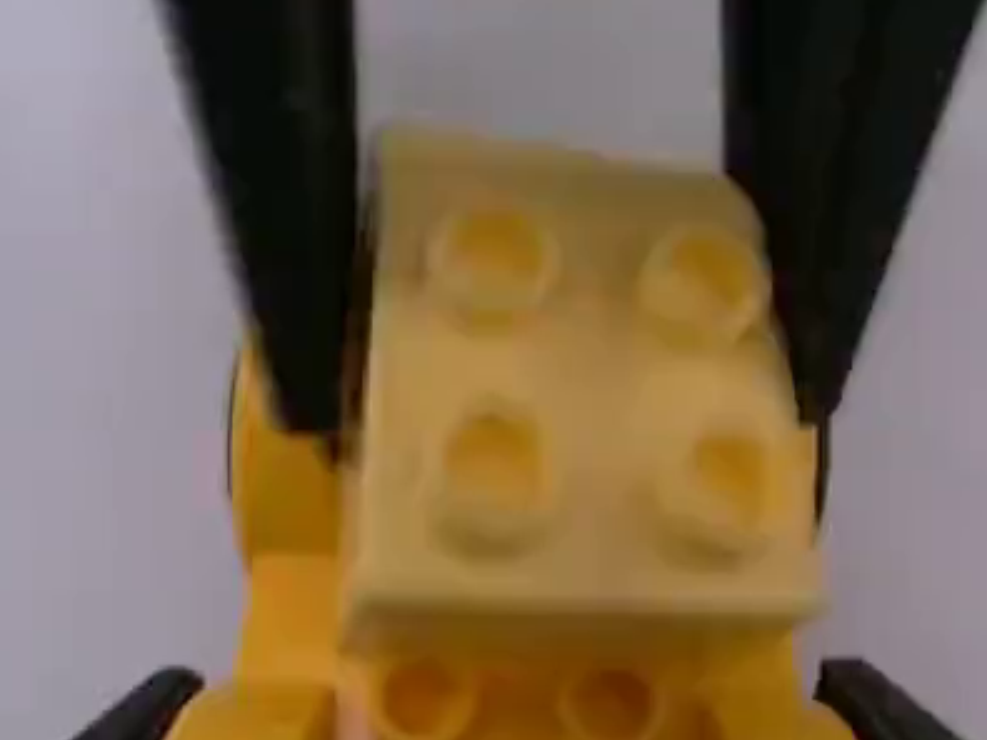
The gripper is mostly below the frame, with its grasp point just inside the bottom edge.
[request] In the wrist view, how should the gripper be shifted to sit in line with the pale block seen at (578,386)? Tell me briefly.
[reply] The move is 0.4 cm right and 3.7 cm up.
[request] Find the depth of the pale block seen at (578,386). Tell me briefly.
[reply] Maybe 7.7 cm.
